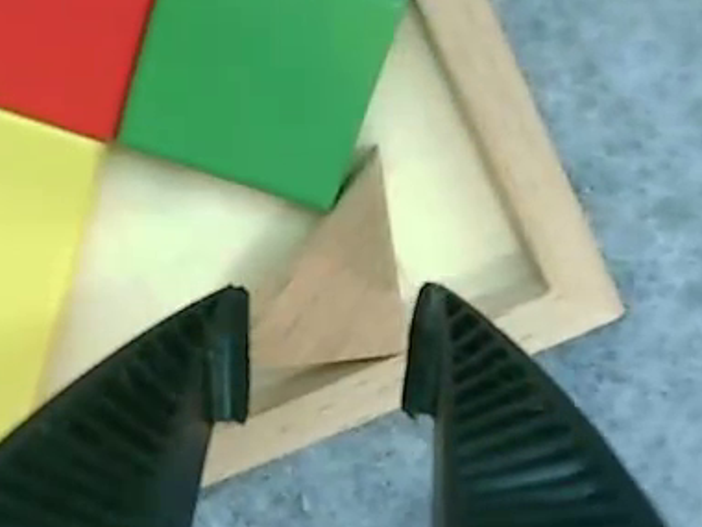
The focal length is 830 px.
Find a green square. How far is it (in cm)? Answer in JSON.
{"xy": [265, 43], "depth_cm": 12.3}
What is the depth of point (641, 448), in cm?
15.1
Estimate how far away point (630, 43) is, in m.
0.131
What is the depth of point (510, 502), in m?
0.083
